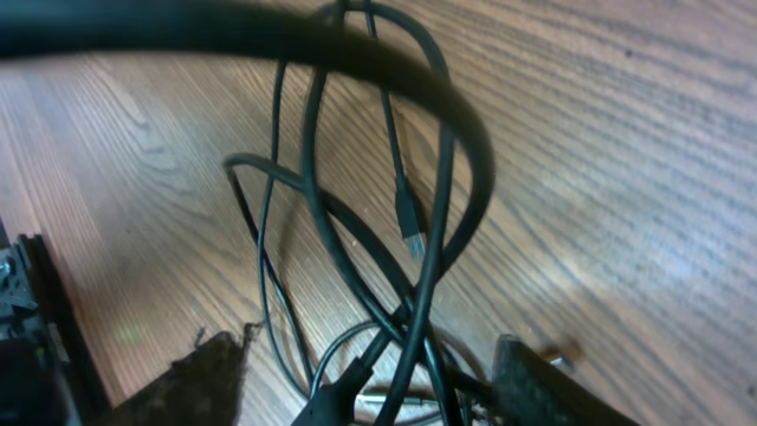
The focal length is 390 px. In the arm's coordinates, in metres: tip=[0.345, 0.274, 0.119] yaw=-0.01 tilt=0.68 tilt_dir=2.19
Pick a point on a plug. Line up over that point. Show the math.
Plug: at (408, 207)
Where the gripper would land: (476, 297)
Error right in the image ≈ -0.039 m
Error up in the image ≈ 0.051 m
Image right, in the arm's axes = (cos(yaw), sin(yaw)) = (cos(-0.01), sin(-0.01)) = (1.000, -0.010)
Image up, in the arm's axes = (-sin(yaw), cos(yaw)) = (0.010, 1.000)
Move = error right * image right + error up * image up = -0.039 * (1.000, -0.010) + 0.051 * (0.010, 1.000) = (-0.038, 0.051) m
Goal = tip + move = (0.345, 0.274) + (-0.038, 0.051) = (0.307, 0.325) m
Distance to move = sqrt((-0.038)^2 + 0.051^2) = 0.064 m
Lined up already (within 0.02 m)? 0.064 >= 0.02, so no
